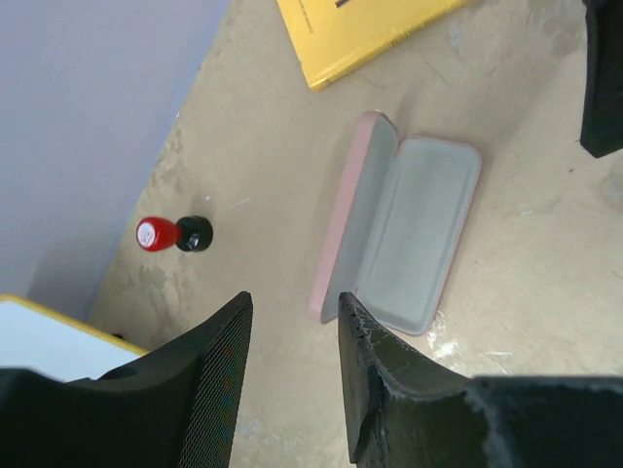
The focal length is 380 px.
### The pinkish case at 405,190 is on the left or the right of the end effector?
From the hand's current position, the pinkish case at 405,190 is to the right.

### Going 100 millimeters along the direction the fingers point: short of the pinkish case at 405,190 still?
yes

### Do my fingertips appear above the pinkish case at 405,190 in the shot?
No.

